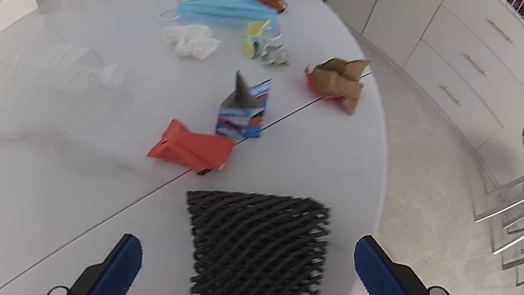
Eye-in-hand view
How broad is the orange wrapper located at (190, 149)?
0.040 m.
I want to know how far the orange wrapper located at (190, 149) is from the camera.
0.260 m.
quick check: the white tissue located at (190, 40) or the blue carton located at (244, 108) closer to cam?
The blue carton.
What is the depth value of the blue face mask located at (225, 10)?
0.367 m.
